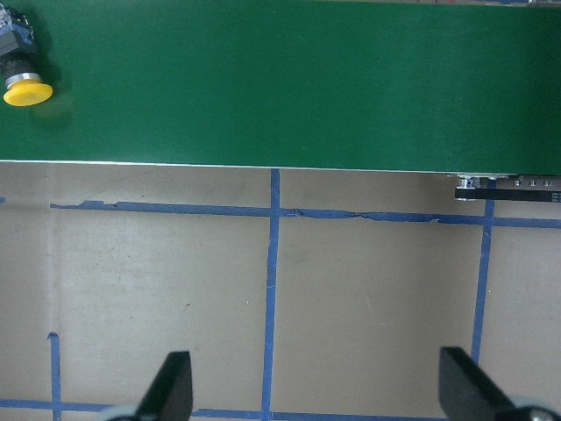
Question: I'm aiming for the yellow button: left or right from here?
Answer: left

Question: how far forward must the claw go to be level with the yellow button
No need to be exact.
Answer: 0.20 m

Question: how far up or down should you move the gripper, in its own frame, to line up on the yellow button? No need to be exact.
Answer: up: 0.14 m

